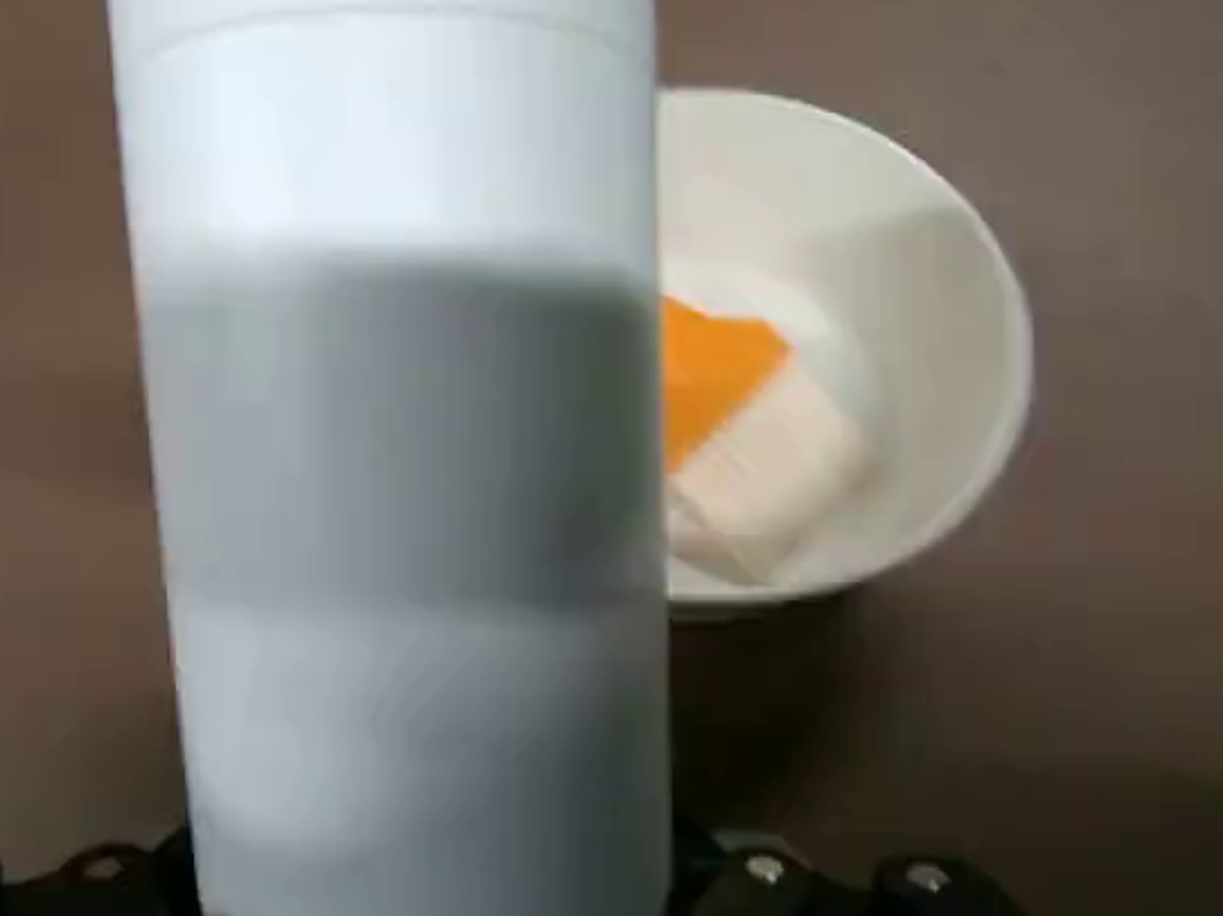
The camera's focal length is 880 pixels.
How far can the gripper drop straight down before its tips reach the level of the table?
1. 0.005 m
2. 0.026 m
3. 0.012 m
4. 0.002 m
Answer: 2
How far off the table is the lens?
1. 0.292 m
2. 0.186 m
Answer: 2
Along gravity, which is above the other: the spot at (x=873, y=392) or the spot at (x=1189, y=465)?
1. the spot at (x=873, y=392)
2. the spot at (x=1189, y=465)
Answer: 1
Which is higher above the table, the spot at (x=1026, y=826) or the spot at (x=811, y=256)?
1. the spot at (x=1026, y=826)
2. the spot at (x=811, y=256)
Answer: 2
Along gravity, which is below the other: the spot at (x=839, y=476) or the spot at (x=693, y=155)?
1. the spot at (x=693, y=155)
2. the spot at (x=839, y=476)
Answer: 2
